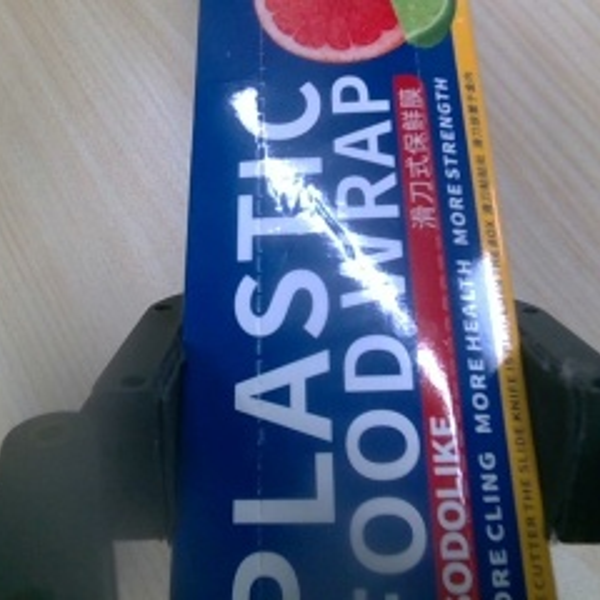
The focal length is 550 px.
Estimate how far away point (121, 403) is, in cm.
6.4
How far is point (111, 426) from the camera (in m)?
0.064
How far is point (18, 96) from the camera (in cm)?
15.8
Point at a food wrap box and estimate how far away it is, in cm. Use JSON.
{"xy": [361, 483], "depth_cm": 6.5}
